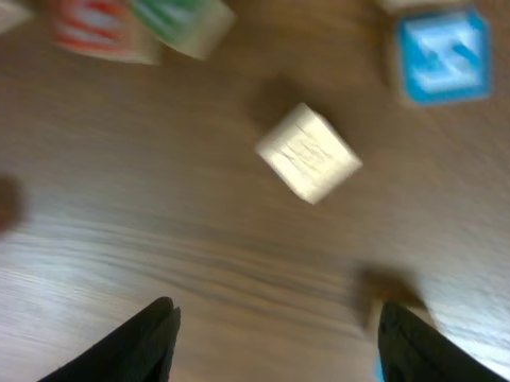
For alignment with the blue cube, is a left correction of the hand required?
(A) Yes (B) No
B
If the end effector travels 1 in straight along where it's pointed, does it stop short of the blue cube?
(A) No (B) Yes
B
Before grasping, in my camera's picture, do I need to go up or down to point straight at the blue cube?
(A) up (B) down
A
